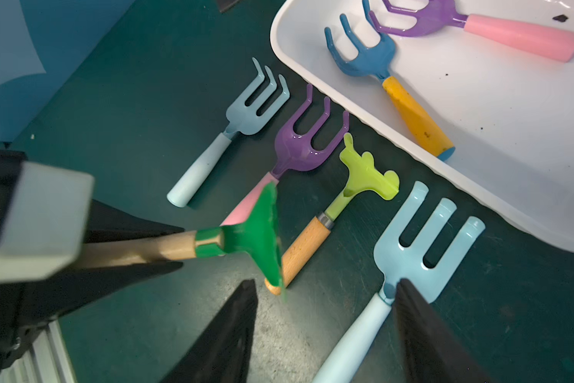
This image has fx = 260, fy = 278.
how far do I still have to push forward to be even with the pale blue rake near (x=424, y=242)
Approx. 12.6 cm.

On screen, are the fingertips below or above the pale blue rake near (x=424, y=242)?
The fingertips appear below the pale blue rake near (x=424, y=242) in the shot.

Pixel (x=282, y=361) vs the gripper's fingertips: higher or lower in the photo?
In the photo, pixel (x=282, y=361) appears lower than the gripper's fingertips.

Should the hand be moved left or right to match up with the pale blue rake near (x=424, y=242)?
Should be right.

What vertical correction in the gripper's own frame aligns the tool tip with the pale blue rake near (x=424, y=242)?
You'd move 9.1 cm down.

